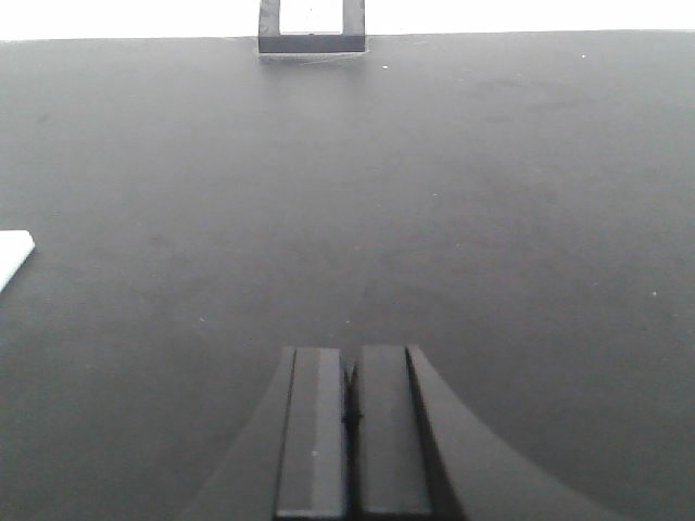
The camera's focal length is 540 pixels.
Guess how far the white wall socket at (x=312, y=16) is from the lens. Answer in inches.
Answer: 29 in
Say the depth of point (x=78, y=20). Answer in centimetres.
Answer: 80 cm
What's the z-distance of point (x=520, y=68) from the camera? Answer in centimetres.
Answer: 67 cm
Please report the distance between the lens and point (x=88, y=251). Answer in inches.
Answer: 15 in
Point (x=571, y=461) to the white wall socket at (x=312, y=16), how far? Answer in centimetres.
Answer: 65 cm
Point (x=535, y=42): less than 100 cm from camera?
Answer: Yes
